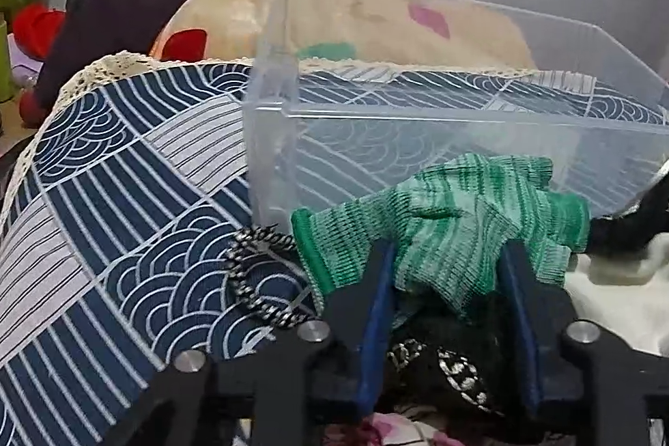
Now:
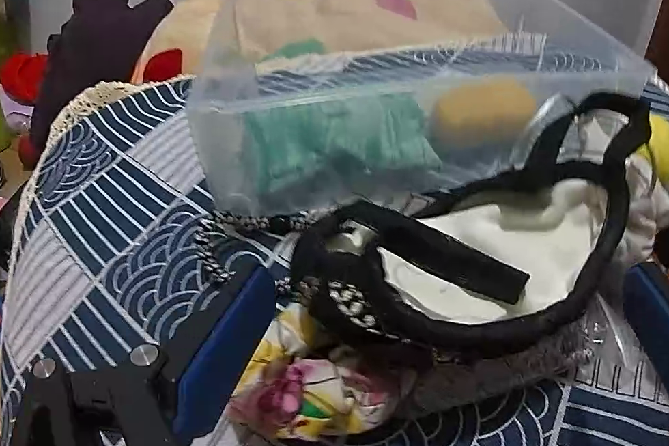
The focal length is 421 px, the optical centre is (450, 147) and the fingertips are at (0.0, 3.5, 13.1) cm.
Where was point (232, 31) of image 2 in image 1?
[281, 22]
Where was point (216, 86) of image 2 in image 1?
[264, 80]
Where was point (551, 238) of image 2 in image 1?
[641, 294]
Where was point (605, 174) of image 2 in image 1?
out of view
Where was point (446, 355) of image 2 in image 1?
[557, 434]
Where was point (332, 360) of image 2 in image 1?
[410, 418]
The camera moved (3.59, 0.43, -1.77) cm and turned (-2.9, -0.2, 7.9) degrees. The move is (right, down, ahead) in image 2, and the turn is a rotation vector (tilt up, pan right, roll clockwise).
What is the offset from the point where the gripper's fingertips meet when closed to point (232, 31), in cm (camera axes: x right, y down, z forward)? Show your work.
In image 1: (281, 22)
Lens distortion: too large to triangulate
Depth by eye ≈ 25.3 cm
Right of the camera ≈ -15.0 cm
Down from the camera ≈ -8.0 cm
Offset = (right, down, depth) - fingertips = (-15.0, -8.0, 25.3) - (0.0, 3.5, 13.1) = (-15.0, -11.5, 12.2) cm
Between the fingers? no
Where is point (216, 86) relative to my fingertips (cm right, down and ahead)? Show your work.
In image 1: (264, 80)
Lens distortion: too large to triangulate
Depth by eye ≈ 18.6 cm
Right of the camera ≈ -11.7 cm
Down from the camera ≈ -3.1 cm
Offset = (right, down, depth) - fingertips = (-11.7, -3.1, 18.6) - (0.0, 3.5, 13.1) = (-11.7, -6.6, 5.5) cm
Between the fingers? no
